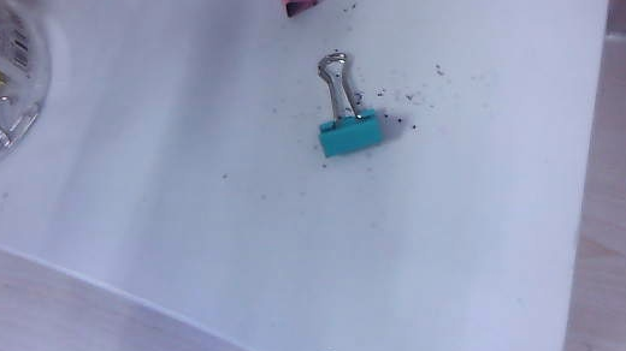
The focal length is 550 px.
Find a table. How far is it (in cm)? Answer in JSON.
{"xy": [437, 263], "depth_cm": 21.9}
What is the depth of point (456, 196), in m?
0.225
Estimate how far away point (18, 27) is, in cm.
26.7
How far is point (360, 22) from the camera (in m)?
0.257
